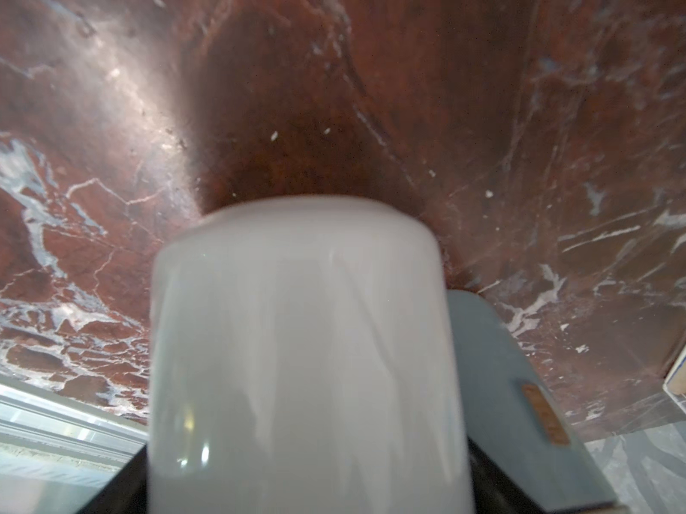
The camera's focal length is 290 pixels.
(1) I'd like to know which is nearer the camera: the point at [16, 266] or the point at [431, 459].
Solution: point at [431, 459]
(2) The point at [145, 357] — depth (millimeters)? Just the number.
Solution: 139
(3) what is distance of the point at [483, 192] to the camera
I need it in millimeters. Just the number.
Solution: 113
(4) Estimate how far from the lens the point at [542, 130] is. I need it in millimeters. Just the number.
Solution: 101
